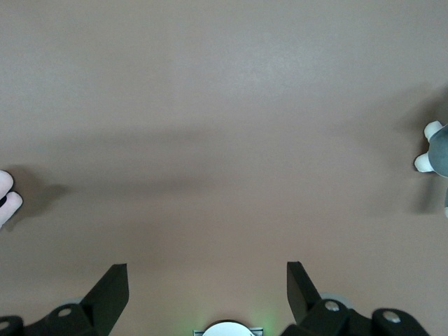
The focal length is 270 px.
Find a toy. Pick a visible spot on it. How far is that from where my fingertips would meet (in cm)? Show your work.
Where the fingertips would meet: pixel (207, 267), depth: about 16.4 cm
Toy: pixel (435, 160), depth: about 55.0 cm
Forward = object depth - fingertip depth = 55.0 - 16.4 = 38.6 cm
Right of the fingertips: about 44.0 cm
Down from the fingertips: about -7.7 cm
Total distance = sqrt(forward^2 + right^2 + down^2) = sqrt(38.6^2 + 44.0^2 + (-7.7)^2) = 59.0 cm
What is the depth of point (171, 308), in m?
0.694
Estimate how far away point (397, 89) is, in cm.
55.7
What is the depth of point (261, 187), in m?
0.611
